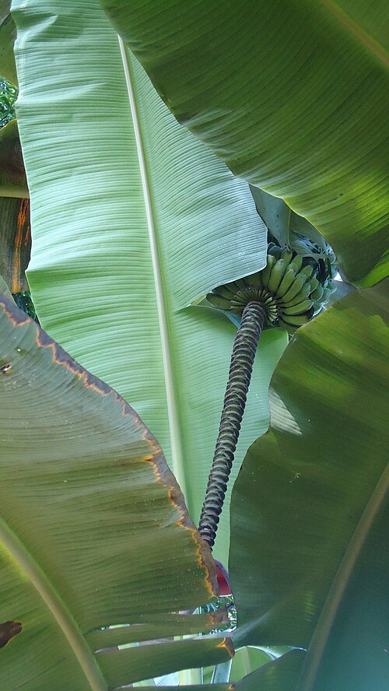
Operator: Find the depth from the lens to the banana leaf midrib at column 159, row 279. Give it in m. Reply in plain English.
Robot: 2.39 m.
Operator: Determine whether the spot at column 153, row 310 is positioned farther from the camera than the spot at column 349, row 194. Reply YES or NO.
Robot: YES
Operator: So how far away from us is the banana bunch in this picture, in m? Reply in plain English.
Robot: 2.23 m or so.
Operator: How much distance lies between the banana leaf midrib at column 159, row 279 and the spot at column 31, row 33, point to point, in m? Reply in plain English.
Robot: I'd say 0.83 m.
